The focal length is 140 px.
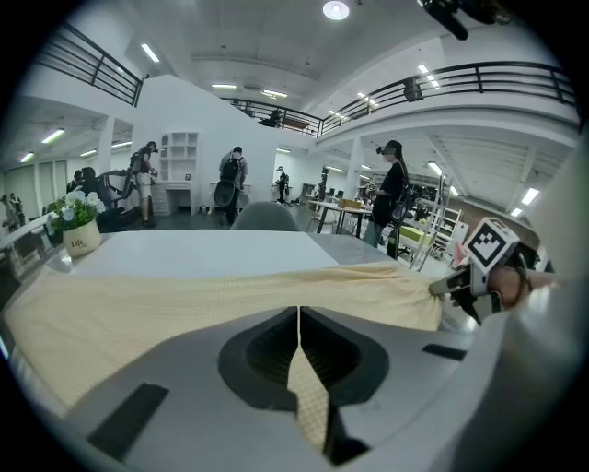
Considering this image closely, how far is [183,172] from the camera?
2672mm

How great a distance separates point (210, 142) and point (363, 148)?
3754 mm

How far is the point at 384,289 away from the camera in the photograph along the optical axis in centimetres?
25.5

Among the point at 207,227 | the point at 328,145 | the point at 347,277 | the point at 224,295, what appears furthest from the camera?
the point at 328,145

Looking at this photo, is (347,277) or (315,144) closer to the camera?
(347,277)

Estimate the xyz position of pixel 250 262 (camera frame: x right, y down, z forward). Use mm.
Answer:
(-109, 59, 310)

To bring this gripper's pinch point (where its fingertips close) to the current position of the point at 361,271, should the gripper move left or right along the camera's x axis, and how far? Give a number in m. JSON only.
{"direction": "right", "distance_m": 0.139}

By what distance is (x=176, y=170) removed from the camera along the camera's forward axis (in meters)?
2.55

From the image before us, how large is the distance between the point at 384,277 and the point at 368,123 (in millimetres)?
3683

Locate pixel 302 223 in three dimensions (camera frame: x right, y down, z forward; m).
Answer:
(0.121, -0.338, 3.532)

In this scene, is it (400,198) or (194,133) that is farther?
(194,133)

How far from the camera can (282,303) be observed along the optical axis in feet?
0.68

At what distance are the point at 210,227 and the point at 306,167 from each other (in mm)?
4724

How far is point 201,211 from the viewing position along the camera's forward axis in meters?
3.05

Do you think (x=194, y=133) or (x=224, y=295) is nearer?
(x=224, y=295)

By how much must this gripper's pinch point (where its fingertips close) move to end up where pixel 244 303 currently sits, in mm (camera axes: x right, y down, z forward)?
(-91, 51, 86)

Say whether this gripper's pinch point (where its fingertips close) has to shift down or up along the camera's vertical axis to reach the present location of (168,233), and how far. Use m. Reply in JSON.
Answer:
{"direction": "up", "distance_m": 0.063}

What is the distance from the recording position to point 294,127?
465.9cm

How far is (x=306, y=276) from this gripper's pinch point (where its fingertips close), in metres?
0.16

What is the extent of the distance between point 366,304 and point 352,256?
0.704 ft

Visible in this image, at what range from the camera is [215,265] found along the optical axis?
27.3cm

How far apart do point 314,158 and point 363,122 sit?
10.557ft

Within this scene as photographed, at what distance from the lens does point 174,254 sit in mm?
269

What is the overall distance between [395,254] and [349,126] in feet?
11.54

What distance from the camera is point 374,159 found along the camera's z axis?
4.35m

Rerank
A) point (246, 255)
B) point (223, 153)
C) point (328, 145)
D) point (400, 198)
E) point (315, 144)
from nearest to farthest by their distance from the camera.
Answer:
point (246, 255), point (400, 198), point (223, 153), point (328, 145), point (315, 144)

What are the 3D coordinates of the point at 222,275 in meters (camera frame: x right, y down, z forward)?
(-0.148, 0.076, 0.249)
